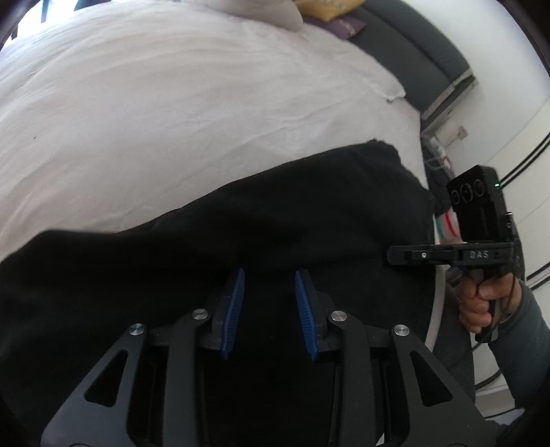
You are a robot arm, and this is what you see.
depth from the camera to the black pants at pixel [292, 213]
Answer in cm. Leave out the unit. 14.5
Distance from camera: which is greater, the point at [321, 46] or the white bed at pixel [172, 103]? point at [321, 46]
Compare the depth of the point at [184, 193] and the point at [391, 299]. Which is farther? point at [391, 299]
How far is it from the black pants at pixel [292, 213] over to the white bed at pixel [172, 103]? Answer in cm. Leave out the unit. 15.4
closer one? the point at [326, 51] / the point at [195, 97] point at [195, 97]
